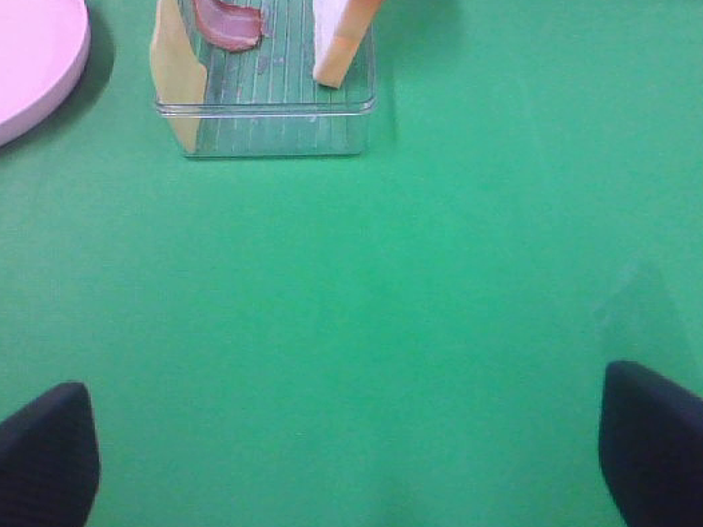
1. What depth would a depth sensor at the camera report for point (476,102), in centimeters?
46.1 cm
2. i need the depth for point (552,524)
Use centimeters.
31.4 cm
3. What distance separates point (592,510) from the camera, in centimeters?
31.7 cm
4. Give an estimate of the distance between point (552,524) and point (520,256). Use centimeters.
14.7 cm
